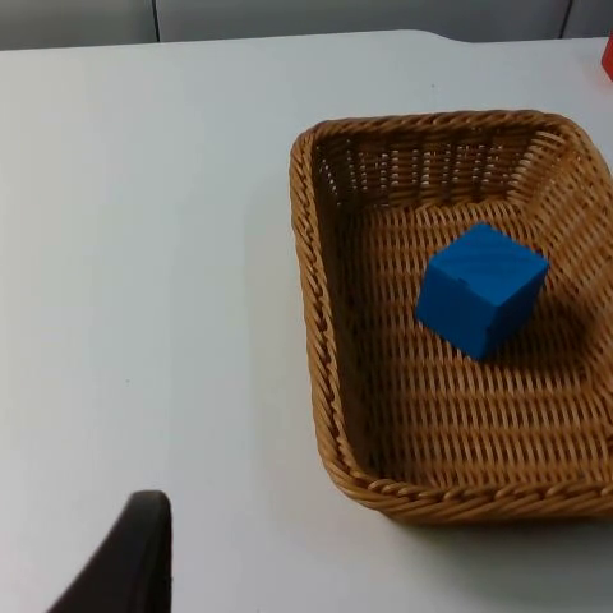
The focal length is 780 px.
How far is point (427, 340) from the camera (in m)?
0.495
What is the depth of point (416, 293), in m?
0.521
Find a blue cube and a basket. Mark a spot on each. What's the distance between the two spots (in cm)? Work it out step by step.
Blue cube: pixel (480, 287), depth ≈ 44.5 cm
Basket: pixel (313, 280), depth ≈ 45.6 cm
Offset across the image ≈ 9.3 cm
Depth offset = 45.6 − 44.5 = 1.1 cm
Distance = √(offset across the image² + depth offset²) = √(9.3² + 1.1²) = 9.4 cm
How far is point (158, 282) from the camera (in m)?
0.556
